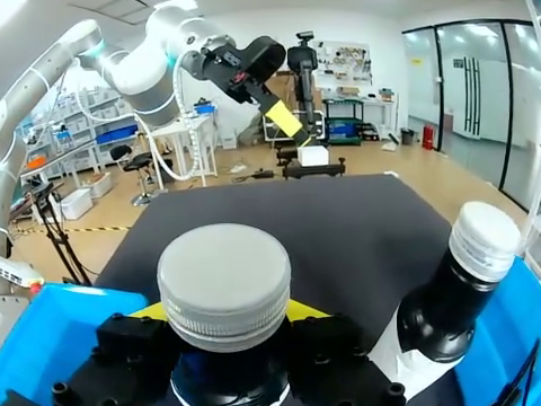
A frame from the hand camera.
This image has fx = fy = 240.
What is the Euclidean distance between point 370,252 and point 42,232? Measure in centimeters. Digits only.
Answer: 318.2
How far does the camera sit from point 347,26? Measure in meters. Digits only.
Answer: 3.310
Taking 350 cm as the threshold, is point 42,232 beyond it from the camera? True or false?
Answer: false
